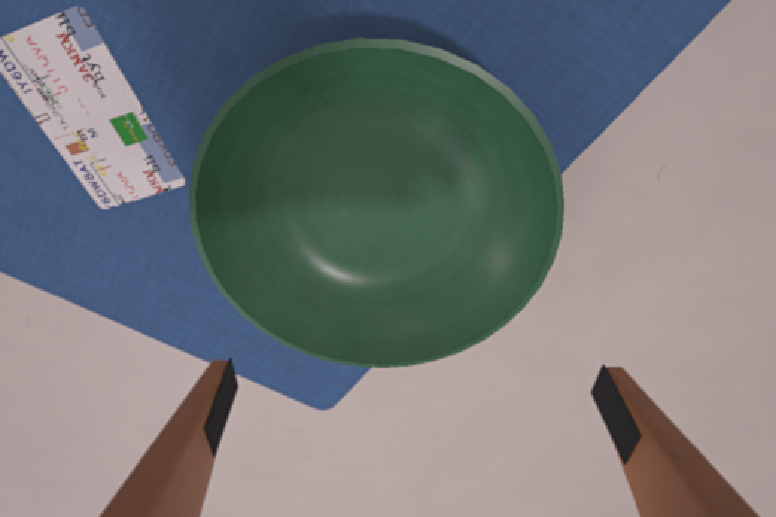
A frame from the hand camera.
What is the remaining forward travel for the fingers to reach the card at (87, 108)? About 13.7 centimeters.
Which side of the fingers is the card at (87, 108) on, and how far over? 15.1 centimeters left.
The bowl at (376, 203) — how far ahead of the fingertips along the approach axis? About 13.1 centimeters.
